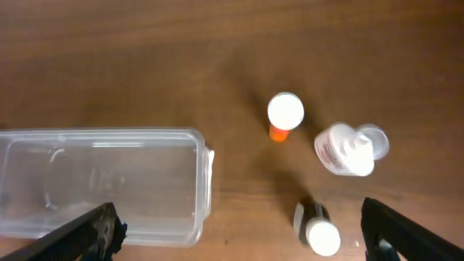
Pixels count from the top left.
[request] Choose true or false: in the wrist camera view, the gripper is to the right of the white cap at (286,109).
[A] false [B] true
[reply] A
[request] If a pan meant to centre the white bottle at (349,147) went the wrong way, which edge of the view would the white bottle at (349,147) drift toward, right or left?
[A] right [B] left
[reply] A
